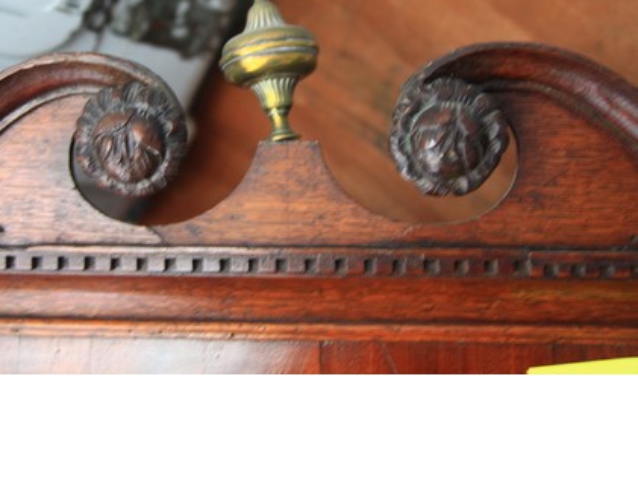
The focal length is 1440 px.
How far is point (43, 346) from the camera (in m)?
0.651
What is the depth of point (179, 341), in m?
0.647
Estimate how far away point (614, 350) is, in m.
0.643
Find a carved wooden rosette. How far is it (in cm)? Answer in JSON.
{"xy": [128, 144], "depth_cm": 63.1}
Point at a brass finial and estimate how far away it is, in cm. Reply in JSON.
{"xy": [268, 47], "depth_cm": 65.9}
